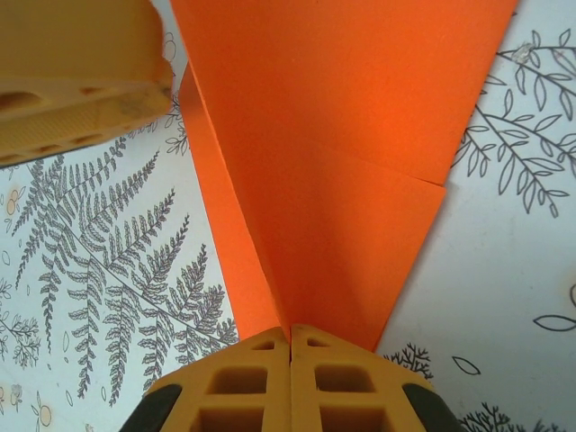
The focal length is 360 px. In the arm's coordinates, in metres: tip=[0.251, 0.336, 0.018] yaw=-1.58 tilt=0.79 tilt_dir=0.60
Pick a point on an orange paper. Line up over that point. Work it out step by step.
Orange paper: at (342, 180)
Where the gripper would land: (298, 342)
Offset right in the image ≈ 0.015 m
Offset up in the image ≈ 0.044 m
Image right, in the arm's axes = (cos(yaw), sin(yaw)) = (cos(-1.58), sin(-1.58)) = (-0.009, -1.000)
Image up, in the arm's axes = (-sin(yaw), cos(yaw)) = (1.000, -0.009)
Move = offset right × image right + offset up × image up = 0.015 × (-0.009, -1.000) + 0.044 × (1.000, -0.009) = (0.044, -0.015) m
New position = tip + move = (0.251, 0.336) + (0.044, -0.015) = (0.295, 0.321) m
Length of the move = √(0.044² + (-0.015)²) = 0.046 m
Lined up before moving (within 0.02 m)? 0.046 ≥ 0.02, so no
